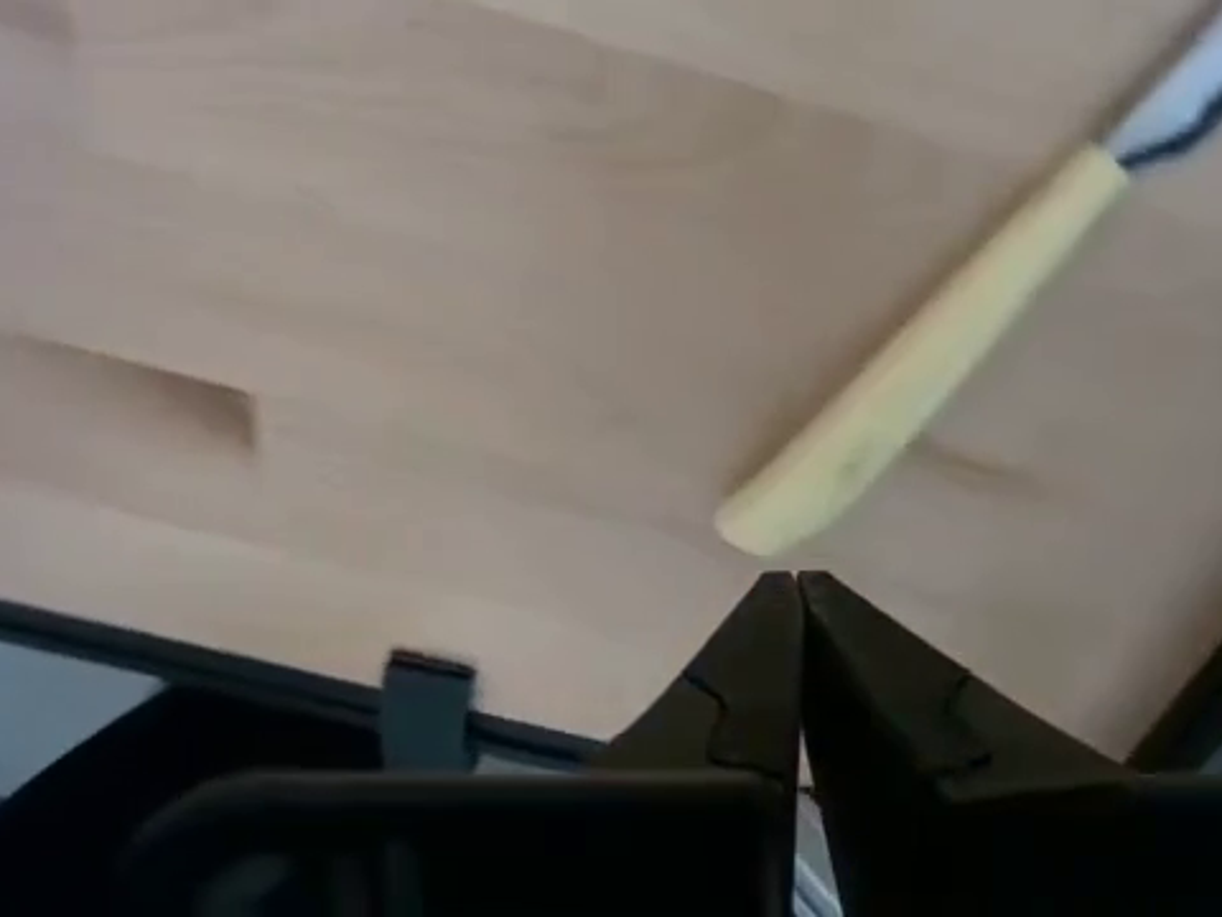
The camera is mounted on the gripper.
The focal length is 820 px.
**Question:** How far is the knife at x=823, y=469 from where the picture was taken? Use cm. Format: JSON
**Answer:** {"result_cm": 19.3}

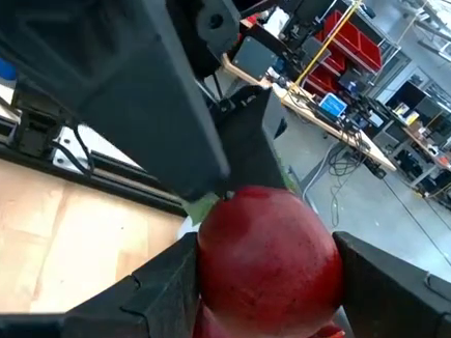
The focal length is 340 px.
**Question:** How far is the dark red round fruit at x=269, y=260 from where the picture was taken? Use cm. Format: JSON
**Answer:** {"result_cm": 8.5}

